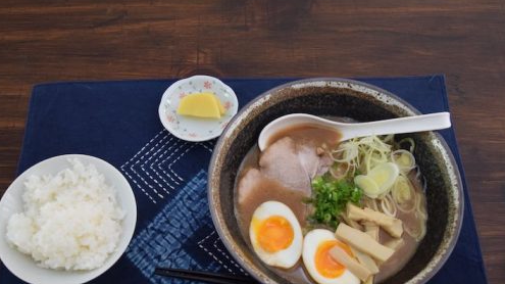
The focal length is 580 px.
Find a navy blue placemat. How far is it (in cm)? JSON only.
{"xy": [189, 239], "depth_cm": 51.9}
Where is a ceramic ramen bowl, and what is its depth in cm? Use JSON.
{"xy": [359, 111], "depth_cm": 51.6}
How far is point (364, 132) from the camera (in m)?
0.507
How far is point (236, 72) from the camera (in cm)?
61.2
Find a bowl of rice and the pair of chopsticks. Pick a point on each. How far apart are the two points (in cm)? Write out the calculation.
Bowl of rice: pixel (64, 221), depth ≈ 48.2 cm
Pair of chopsticks: pixel (242, 283), depth ≈ 48.6 cm
Gap across the image ≈ 15.7 cm
Depth gap = 48.6 − 48.2 = 0.4 cm
Straight-line distance = √(gap across the image² + depth gap²) = √(15.7² + 0.4²) = 15.7 cm
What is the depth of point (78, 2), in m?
0.660
